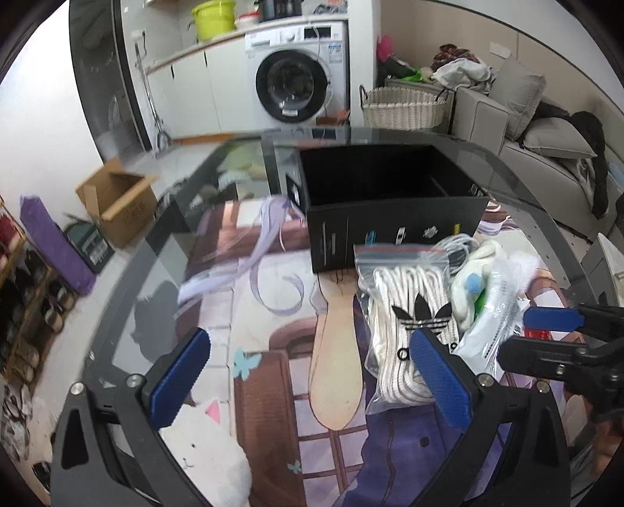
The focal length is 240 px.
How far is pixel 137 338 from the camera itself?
19.1 cm

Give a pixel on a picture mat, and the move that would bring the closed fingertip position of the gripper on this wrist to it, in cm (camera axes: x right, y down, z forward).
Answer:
(273,312), offset (-3.0, 0.9, 6.4)

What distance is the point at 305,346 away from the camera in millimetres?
174

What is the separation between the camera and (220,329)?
185mm

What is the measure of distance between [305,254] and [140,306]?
0.194 meters

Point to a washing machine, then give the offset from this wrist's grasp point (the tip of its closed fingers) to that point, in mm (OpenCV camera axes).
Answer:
(296, 82), offset (-78, -1069, 991)

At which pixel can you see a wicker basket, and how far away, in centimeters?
(404, 105), 82.9 centimeters

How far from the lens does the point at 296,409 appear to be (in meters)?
0.142

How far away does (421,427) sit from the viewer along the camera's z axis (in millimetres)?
123

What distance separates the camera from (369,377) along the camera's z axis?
154 mm

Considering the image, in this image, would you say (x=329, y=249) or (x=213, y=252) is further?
(x=213, y=252)

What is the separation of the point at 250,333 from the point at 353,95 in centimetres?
135.3

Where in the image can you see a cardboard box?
(117, 199)

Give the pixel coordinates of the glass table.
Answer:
(129,273)

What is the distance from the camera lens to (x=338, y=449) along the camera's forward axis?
12.0cm

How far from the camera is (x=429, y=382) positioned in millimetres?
83

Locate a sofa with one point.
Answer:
[534,170]

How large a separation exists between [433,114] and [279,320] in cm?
118.6

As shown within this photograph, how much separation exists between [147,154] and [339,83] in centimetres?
184.8

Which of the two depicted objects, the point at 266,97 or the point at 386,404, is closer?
the point at 386,404

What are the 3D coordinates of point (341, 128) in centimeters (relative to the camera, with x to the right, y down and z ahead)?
(7.3, -31.0, 50.2)

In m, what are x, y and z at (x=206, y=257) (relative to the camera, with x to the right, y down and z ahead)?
(-0.111, -0.002, 0.241)

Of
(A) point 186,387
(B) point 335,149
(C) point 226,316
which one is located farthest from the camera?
(B) point 335,149
